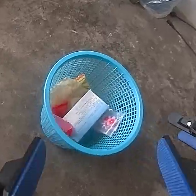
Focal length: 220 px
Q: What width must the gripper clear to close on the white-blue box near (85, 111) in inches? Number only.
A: 3
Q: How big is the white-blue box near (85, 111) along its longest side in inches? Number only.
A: 4
